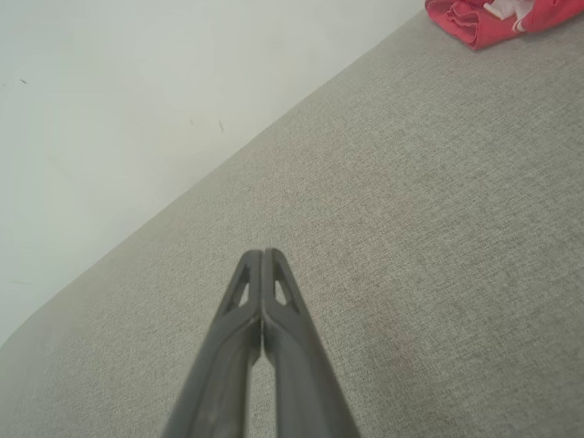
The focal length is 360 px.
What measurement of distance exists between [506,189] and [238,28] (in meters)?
0.50

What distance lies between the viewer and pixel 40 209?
0.67 m

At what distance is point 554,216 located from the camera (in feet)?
0.52

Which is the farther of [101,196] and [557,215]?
[101,196]

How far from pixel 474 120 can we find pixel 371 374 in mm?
163

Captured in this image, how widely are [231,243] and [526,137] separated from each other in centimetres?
20.6

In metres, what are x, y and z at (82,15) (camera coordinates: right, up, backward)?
(-0.307, 0.299, -0.522)

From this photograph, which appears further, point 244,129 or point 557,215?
point 244,129

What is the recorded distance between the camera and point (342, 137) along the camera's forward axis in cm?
29.8

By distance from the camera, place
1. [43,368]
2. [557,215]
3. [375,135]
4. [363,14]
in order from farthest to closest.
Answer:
[363,14] > [43,368] > [375,135] > [557,215]

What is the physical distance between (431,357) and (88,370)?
289 mm

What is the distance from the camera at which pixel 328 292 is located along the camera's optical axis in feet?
0.65

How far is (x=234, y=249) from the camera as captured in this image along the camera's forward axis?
0.913 ft

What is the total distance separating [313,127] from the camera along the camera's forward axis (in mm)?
349

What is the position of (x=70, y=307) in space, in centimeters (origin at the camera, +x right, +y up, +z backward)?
(-28.2, -11.1, -42.6)

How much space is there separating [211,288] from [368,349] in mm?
137

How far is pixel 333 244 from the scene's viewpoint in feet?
0.72

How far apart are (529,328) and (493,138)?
0.11m

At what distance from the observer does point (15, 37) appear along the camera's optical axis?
1.723 feet

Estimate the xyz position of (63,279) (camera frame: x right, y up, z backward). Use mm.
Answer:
(-508, -133, -751)

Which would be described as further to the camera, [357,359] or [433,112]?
[433,112]

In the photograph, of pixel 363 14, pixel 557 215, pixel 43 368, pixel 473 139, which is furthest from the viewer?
pixel 363 14

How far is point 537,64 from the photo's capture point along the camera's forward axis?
223mm
